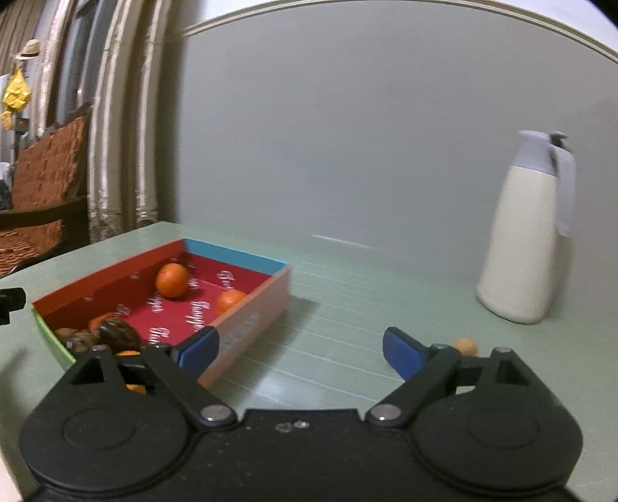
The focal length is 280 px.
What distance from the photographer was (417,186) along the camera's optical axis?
46.9 cm

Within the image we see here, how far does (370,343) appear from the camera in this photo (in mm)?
296

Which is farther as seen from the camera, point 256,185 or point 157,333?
point 256,185

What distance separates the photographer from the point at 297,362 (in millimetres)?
261

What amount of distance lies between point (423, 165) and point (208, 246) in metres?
0.379

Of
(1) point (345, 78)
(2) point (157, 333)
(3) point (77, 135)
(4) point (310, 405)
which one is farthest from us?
(3) point (77, 135)

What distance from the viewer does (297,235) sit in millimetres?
600

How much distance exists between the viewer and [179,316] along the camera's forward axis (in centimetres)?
30.6

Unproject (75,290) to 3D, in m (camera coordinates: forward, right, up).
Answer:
(0.232, -0.237, -0.029)

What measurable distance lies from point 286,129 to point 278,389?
19.46 inches

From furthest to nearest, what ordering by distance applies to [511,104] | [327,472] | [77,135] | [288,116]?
[77,135] → [288,116] → [511,104] → [327,472]

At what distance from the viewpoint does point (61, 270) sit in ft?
1.210

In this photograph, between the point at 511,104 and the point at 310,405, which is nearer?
the point at 310,405

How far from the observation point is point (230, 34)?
526 mm

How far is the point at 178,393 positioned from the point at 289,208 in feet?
1.798

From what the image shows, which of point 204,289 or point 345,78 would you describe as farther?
point 345,78

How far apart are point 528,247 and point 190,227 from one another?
673 mm

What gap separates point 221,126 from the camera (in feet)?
1.996

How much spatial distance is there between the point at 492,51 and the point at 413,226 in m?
0.383

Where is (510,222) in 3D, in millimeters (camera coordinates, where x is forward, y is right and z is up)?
(315, 286, 55)

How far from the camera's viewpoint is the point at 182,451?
42 millimetres

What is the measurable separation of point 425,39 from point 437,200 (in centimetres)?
31.4

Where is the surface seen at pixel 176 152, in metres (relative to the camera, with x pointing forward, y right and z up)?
(0.693, -0.343, 0.300)
